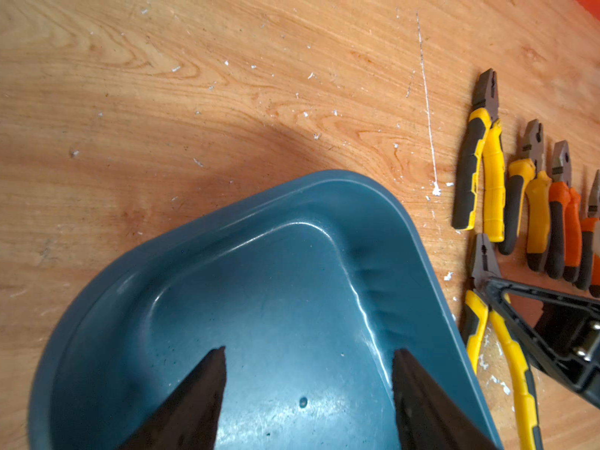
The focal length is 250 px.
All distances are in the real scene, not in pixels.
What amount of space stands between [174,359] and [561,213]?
40.7 cm

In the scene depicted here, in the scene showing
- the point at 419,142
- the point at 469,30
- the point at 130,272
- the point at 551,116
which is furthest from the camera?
the point at 551,116

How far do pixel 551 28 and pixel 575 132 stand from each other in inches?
6.05

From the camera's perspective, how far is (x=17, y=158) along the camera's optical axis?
0.421ft

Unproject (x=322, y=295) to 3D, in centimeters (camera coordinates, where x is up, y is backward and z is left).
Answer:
(-4.6, -18.0, -1.6)

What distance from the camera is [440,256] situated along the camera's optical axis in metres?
0.23

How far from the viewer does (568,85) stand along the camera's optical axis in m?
0.37

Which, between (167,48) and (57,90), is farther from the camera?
(167,48)

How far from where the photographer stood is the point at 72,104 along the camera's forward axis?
0.14 metres

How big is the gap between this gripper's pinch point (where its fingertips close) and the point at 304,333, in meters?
0.08

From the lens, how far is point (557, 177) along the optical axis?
0.993ft

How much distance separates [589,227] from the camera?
0.32 meters

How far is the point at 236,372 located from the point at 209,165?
0.12 meters

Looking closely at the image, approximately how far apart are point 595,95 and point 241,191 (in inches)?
23.61

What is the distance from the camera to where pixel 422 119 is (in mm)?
239

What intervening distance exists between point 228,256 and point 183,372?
0.210ft

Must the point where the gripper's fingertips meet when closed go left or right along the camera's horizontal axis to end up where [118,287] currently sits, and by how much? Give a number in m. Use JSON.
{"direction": "left", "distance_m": 0.068}

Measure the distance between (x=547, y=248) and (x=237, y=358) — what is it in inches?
13.07

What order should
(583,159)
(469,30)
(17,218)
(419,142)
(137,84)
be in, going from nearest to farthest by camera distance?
(17,218), (137,84), (419,142), (469,30), (583,159)

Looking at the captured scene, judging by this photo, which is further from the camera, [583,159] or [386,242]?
[583,159]

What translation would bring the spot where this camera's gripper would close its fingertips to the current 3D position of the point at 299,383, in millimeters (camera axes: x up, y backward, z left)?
(-49, -71, 2)

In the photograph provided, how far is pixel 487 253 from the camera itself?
23.7 centimetres

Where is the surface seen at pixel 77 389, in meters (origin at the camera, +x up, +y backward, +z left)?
(-0.055, -0.094, 0.080)

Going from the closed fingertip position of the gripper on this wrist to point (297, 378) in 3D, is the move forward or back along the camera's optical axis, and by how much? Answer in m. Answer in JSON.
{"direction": "forward", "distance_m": 0.071}

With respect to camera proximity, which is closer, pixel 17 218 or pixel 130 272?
pixel 130 272

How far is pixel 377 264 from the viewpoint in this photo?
0.551 ft

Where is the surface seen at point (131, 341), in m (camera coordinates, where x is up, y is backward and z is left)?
(-0.056, -0.134, 0.087)
